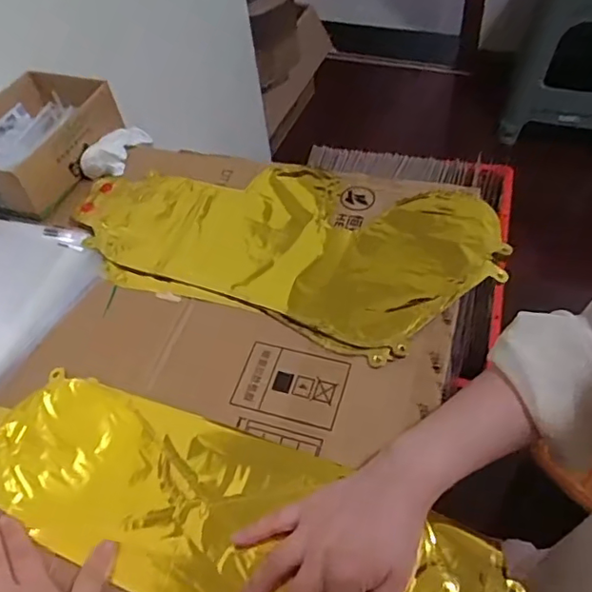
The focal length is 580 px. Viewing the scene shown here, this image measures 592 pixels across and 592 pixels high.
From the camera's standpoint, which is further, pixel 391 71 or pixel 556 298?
pixel 391 71

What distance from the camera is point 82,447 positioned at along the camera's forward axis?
47.2 cm

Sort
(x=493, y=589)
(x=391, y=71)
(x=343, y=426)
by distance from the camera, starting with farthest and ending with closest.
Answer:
(x=391, y=71), (x=343, y=426), (x=493, y=589)

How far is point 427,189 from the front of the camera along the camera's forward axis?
64.3cm

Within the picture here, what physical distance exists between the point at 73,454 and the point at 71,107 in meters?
0.458

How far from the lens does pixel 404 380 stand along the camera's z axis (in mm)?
494

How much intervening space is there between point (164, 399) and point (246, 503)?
0.117 m

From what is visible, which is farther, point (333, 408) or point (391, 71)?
point (391, 71)

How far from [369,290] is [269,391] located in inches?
5.52

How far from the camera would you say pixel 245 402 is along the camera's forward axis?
1.607 ft

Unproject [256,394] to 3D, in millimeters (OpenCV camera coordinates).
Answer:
(-34, 84, 494)

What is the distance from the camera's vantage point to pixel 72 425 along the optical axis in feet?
1.577

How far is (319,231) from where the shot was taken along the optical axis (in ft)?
1.997

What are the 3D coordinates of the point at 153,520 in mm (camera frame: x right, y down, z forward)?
(-107, 168, 433)

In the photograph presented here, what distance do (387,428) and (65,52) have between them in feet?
3.454

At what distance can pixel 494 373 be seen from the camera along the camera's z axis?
1.425ft

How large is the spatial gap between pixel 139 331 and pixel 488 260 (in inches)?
13.70

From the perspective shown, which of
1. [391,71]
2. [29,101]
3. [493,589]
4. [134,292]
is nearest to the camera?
[493,589]

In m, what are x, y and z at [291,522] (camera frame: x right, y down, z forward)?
(-0.003, 0.162, 0.412)

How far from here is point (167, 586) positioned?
40.6cm

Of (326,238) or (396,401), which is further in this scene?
(326,238)

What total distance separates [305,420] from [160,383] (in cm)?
13.3

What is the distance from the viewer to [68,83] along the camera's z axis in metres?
0.725
